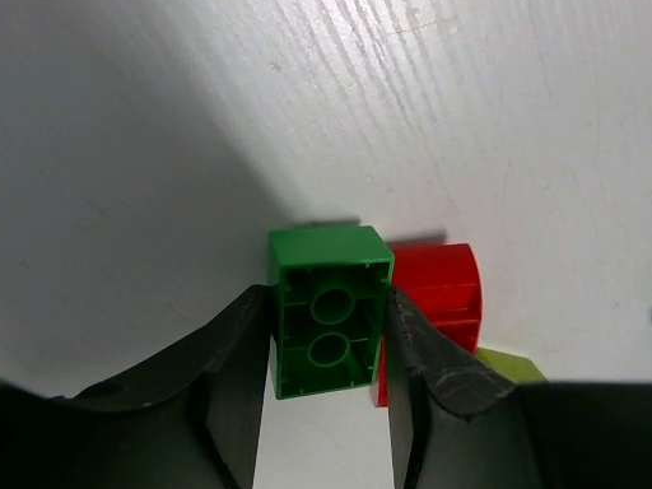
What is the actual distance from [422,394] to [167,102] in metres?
0.092

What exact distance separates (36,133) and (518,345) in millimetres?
186

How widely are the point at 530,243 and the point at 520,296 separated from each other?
0.024 meters

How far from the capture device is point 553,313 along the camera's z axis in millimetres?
202

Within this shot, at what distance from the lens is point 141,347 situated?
0.158m

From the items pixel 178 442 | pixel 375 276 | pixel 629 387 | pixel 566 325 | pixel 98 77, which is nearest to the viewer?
pixel 629 387

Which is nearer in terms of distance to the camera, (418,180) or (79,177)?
(79,177)

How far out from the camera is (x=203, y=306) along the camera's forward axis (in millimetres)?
156

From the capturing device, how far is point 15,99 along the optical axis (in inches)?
4.52

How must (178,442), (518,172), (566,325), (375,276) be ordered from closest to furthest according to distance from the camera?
(178,442) < (375,276) < (518,172) < (566,325)

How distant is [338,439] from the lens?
0.206 m

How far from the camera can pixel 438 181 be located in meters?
0.155

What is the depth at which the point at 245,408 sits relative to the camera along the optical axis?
0.107m

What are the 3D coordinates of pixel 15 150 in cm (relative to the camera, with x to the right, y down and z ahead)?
(-7.3, -2.2, 12.0)

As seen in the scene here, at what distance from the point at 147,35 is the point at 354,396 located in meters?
0.144

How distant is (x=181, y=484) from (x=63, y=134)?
9.0 centimetres

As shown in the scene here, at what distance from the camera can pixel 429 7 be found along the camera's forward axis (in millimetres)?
127

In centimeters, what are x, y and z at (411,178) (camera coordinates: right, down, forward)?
(2.6, -2.0, 15.2)

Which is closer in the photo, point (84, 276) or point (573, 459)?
point (573, 459)

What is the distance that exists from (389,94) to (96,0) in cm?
7.3

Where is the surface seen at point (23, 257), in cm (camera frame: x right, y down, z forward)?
(-7.9, 0.4, 13.4)

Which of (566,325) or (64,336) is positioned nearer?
(64,336)

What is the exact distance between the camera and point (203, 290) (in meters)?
0.153
